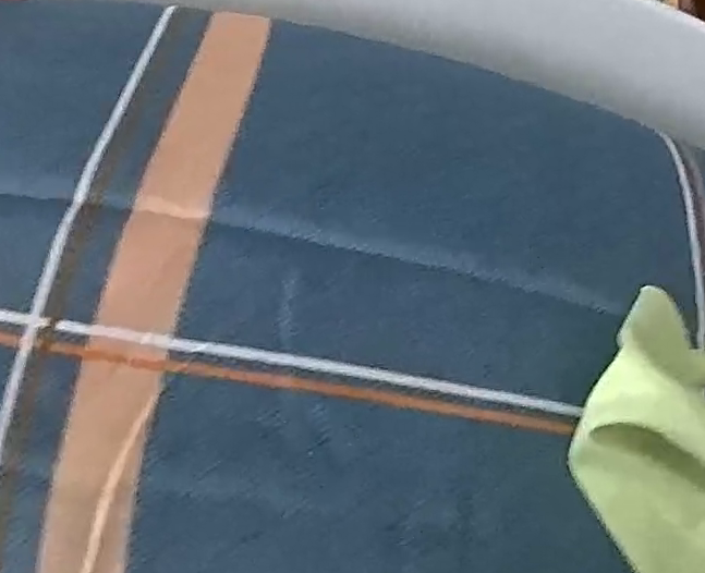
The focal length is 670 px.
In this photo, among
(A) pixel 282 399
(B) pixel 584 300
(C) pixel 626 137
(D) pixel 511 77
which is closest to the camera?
(A) pixel 282 399

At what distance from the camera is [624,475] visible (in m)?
0.196

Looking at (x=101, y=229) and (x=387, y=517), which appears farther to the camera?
(x=101, y=229)

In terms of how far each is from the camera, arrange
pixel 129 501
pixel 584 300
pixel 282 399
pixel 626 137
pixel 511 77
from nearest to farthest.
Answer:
pixel 129 501 → pixel 282 399 → pixel 584 300 → pixel 626 137 → pixel 511 77

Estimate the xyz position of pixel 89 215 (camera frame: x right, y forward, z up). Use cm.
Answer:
(-8.8, 21.3, 2.7)

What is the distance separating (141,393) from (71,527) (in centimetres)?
4.4

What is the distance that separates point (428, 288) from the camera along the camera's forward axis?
224mm

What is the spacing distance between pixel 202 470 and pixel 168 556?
26mm

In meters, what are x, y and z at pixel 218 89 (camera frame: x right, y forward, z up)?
(-0.053, 0.249, 0.077)

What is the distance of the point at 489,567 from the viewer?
0.184 meters

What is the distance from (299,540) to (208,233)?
0.336ft

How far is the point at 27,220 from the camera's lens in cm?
20.9

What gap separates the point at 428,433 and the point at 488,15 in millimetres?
205

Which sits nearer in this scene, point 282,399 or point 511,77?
point 282,399

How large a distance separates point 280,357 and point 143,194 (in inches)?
2.98

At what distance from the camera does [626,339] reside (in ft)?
0.622

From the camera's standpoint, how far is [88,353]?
19.2 centimetres

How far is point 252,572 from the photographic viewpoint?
0.172 meters

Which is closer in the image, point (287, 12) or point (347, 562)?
point (347, 562)

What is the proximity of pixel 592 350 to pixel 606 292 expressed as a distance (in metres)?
0.027

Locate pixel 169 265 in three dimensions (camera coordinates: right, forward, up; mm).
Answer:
(-59, 210, 9)

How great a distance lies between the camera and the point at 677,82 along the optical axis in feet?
1.022

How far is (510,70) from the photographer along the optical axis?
1.044 feet
